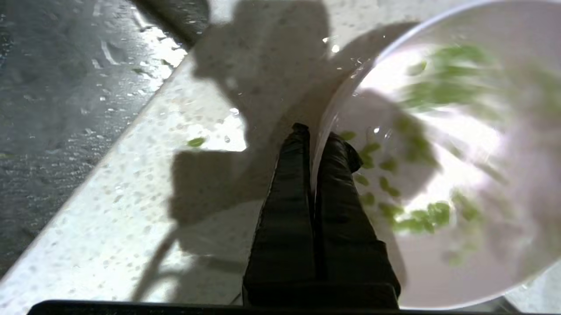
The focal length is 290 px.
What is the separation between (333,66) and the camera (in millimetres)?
145

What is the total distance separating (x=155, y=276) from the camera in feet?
0.528

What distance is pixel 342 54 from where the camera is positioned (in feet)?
0.471

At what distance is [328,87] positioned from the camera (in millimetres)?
147
